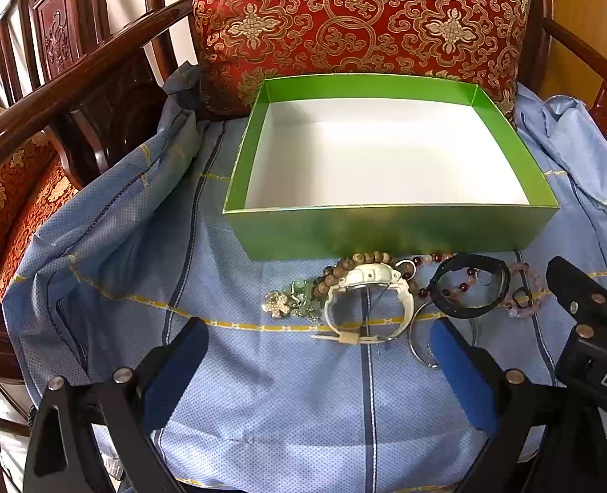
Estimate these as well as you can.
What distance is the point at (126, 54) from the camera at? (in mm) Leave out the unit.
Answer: 196
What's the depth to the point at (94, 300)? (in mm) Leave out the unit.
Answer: 213
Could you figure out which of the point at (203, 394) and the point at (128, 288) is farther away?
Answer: point at (128, 288)
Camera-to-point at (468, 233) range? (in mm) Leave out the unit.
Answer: 191
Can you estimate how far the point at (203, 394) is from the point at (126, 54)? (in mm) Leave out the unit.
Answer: 341
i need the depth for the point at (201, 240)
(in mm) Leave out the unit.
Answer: 251
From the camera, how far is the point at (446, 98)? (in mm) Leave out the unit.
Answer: 276
